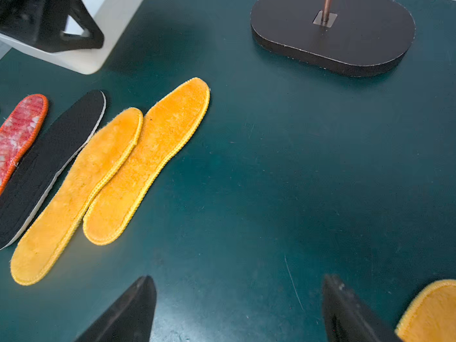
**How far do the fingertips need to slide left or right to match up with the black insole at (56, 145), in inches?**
left: 10.5

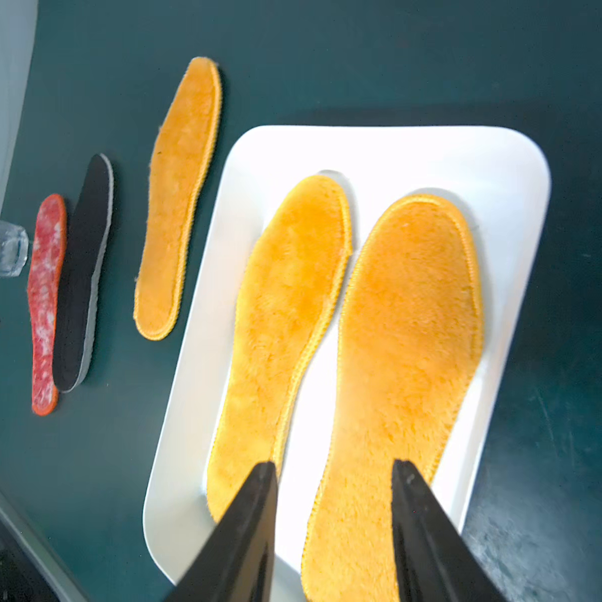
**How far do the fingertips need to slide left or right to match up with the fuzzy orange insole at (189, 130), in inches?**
left: 4.9

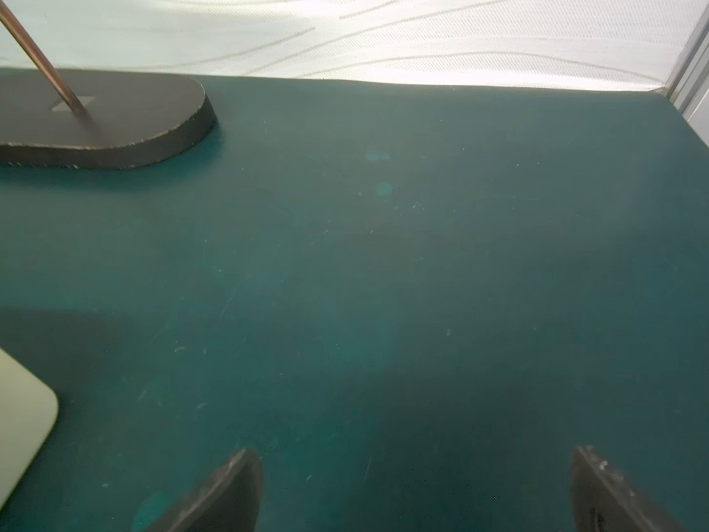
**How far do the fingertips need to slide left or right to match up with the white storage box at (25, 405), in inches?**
left: 6.7

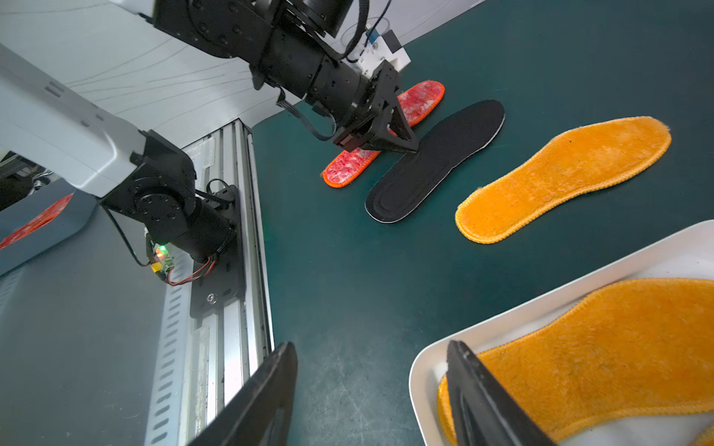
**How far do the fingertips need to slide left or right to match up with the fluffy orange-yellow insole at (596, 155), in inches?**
right: 10.0

